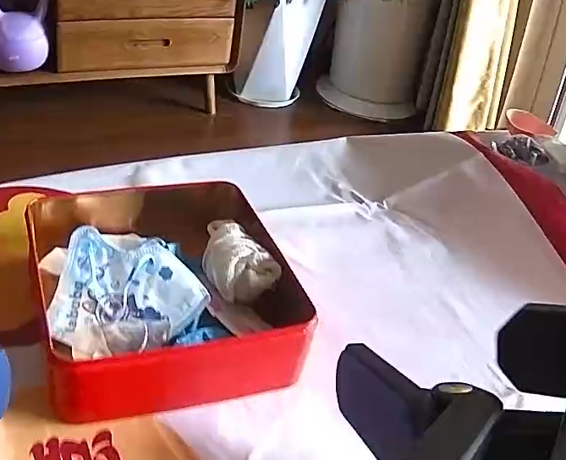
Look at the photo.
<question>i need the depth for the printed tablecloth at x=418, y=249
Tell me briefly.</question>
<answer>Around 0.62 m.</answer>
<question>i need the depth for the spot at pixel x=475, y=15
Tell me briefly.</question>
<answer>Around 1.68 m.</answer>
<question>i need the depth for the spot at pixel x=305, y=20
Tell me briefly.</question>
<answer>Around 1.85 m.</answer>
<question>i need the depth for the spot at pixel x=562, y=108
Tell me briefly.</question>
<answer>Around 1.88 m.</answer>
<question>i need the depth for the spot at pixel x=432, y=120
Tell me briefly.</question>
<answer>Around 1.91 m.</answer>
